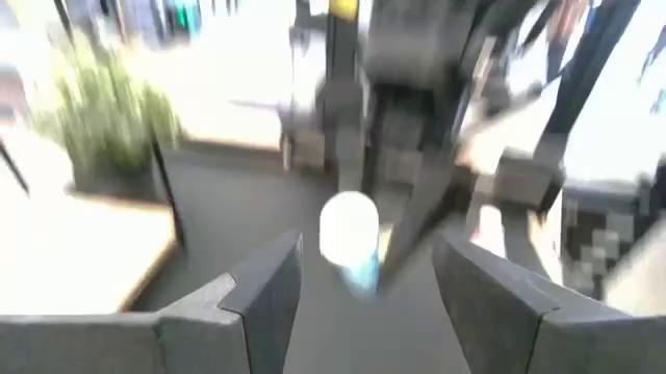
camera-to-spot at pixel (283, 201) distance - 20.9 inches.
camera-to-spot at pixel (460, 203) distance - 8.5 inches.
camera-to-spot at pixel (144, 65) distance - 17.4 inches.
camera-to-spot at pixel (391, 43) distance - 7.2 inches.
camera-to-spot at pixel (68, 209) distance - 16.3 inches.
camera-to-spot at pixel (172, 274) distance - 15.9 inches.
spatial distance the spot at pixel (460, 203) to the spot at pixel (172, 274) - 13.7 inches.
